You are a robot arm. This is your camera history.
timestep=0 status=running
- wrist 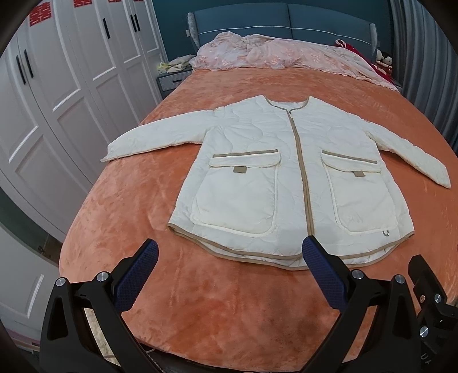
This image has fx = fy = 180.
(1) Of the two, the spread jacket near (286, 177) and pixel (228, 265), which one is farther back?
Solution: The spread jacket near (286, 177).
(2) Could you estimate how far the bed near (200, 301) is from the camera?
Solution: 23.6 centimeters.
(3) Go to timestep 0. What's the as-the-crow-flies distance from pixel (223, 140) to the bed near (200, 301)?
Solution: 38.3 centimeters.
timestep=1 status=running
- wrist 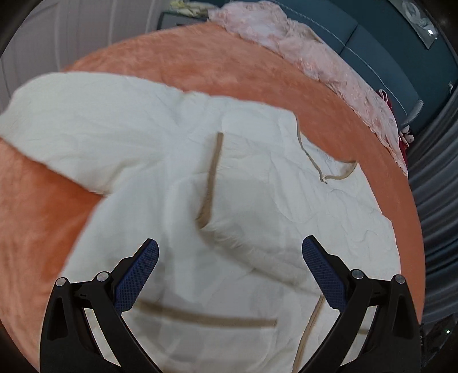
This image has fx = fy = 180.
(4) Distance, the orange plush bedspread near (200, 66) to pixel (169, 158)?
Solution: 31.2 centimeters.
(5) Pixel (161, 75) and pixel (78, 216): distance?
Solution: 29.5 centimeters.
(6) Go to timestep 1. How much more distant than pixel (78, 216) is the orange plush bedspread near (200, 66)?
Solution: 21.8 centimeters.
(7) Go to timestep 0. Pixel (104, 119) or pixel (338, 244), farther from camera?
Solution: Pixel (104, 119).
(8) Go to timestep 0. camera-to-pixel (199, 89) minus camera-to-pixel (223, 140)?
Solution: 37.9 centimeters.
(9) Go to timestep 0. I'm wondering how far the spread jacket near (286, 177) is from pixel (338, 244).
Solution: 17.4 centimeters.
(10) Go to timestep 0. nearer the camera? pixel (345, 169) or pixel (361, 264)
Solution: Pixel (361, 264).
